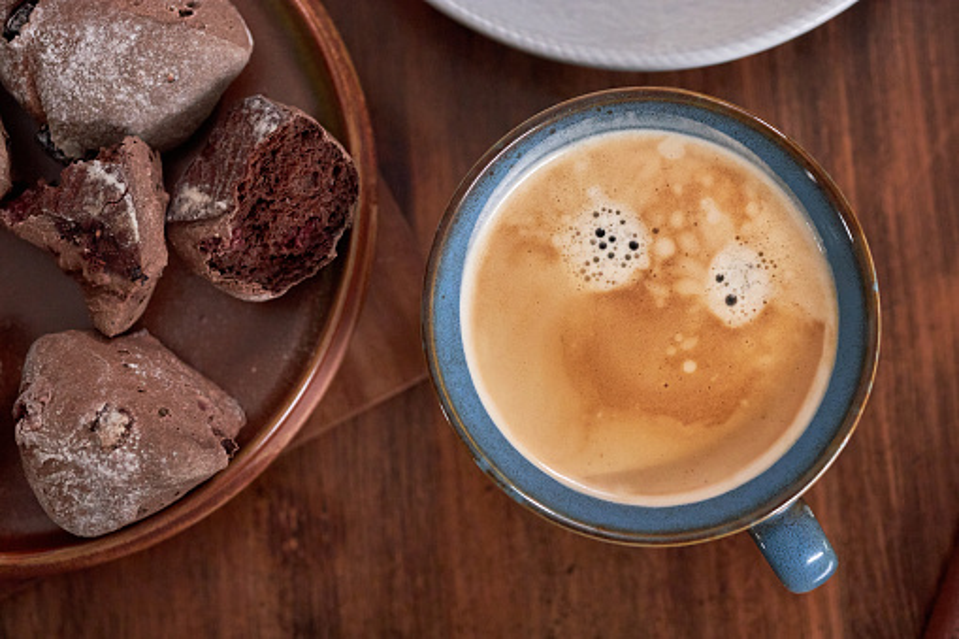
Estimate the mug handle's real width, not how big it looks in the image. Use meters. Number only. 0.013
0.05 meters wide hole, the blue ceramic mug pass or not No.
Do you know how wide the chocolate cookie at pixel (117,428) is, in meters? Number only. 0.050
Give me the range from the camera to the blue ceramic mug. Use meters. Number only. 0.312
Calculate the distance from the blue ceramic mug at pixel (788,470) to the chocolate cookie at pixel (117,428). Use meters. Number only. 0.149
